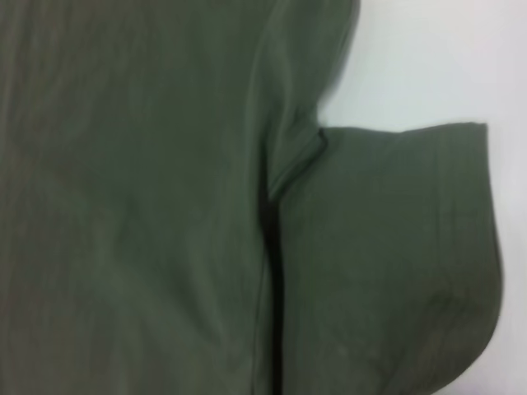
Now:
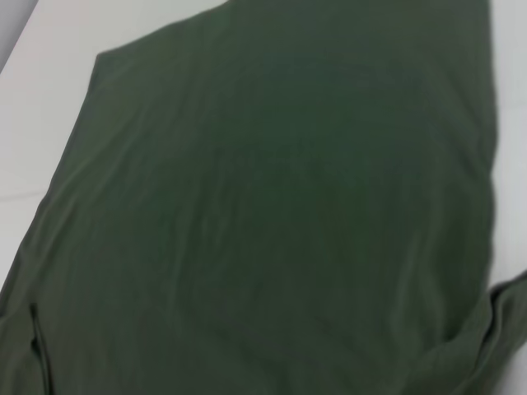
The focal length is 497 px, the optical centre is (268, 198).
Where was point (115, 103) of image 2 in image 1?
out of view
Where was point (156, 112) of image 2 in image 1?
out of view
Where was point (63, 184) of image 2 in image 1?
out of view
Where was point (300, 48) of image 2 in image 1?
out of view
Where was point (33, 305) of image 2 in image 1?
out of view
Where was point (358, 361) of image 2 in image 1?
[214, 164]
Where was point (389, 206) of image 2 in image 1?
out of view
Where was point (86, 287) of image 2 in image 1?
out of view
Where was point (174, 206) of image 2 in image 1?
[0, 30]
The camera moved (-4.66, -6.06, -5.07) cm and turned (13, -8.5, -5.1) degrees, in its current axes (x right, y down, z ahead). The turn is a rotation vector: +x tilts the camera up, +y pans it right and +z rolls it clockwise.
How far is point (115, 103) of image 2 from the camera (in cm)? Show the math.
Match in image 1: out of view, so can't triangulate
Estimated depth ~ 65.8 cm
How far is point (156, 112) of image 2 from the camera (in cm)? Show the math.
Match in image 1: out of view, so can't triangulate
Estimated depth ~ 59.5 cm
